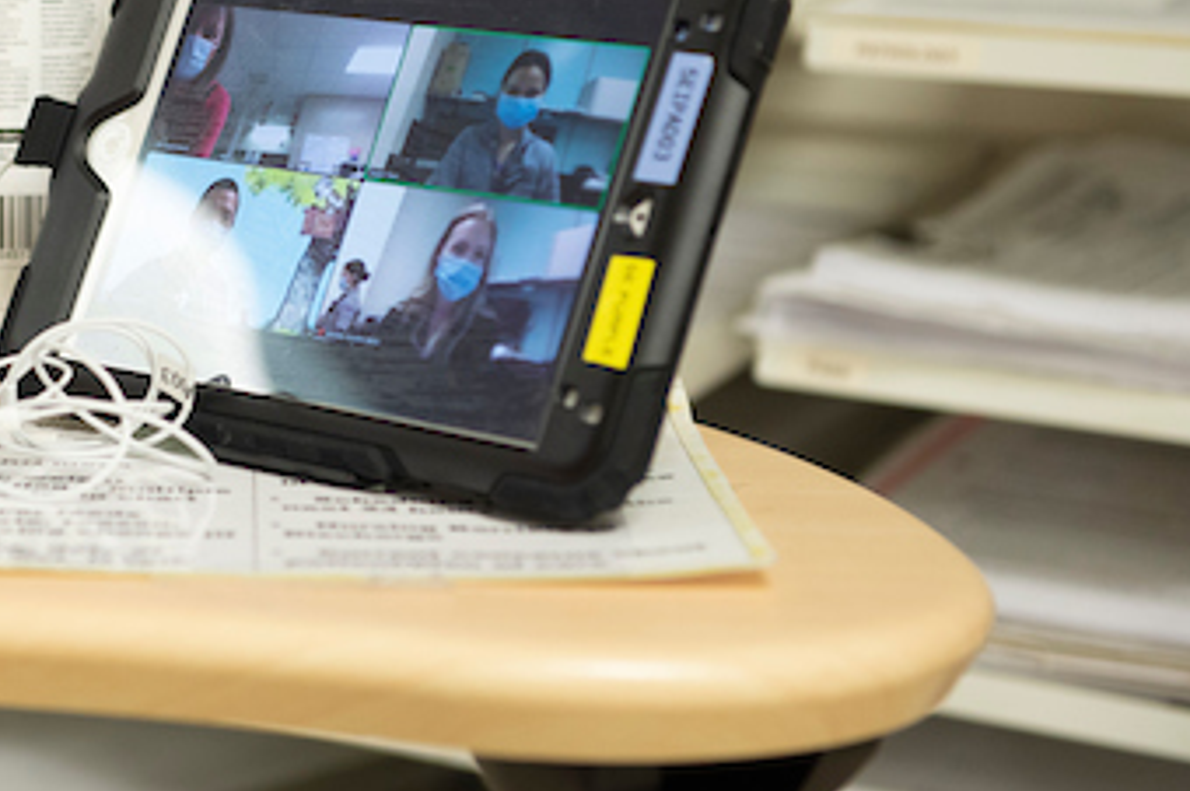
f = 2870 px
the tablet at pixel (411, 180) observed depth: 841 millimetres.
